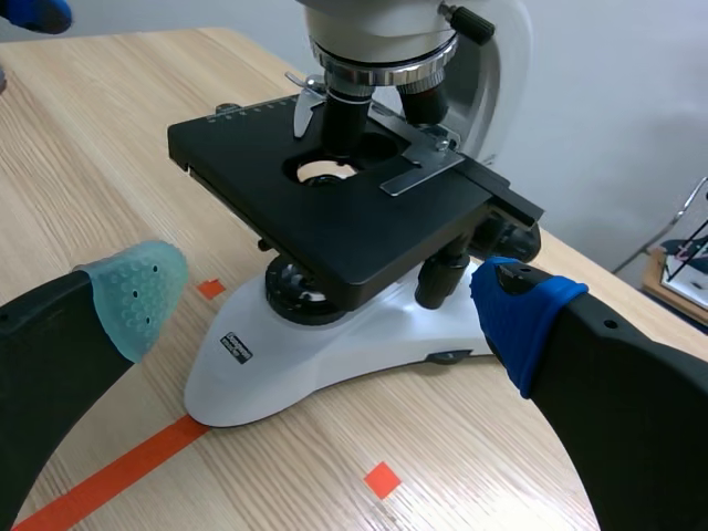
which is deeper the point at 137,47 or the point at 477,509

the point at 137,47

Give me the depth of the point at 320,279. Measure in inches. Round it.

7 in

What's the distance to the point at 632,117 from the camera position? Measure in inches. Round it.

45 in

